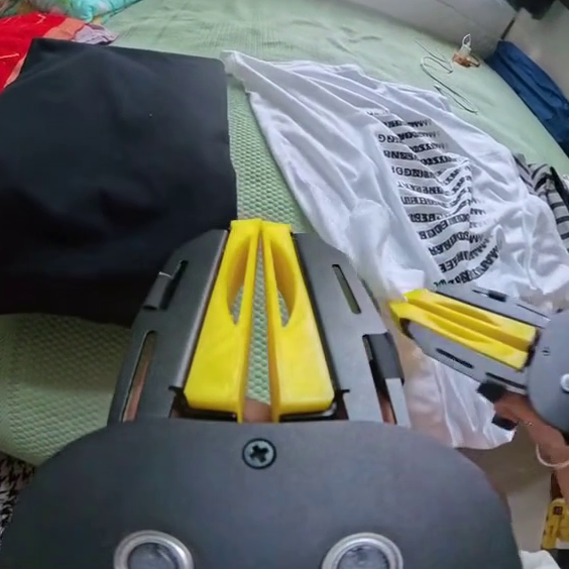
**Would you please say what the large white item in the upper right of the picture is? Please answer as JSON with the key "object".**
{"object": "shirt"}

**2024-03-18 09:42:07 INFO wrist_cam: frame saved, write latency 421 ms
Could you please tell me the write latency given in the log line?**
421 ms

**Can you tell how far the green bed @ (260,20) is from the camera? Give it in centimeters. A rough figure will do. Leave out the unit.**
61

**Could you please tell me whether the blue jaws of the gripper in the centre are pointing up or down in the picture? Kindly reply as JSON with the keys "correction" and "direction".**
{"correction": "The jaws are yellow, not blue.", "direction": "up"}

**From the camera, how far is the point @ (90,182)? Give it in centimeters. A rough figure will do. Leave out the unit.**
20

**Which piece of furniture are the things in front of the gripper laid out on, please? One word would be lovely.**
Bed

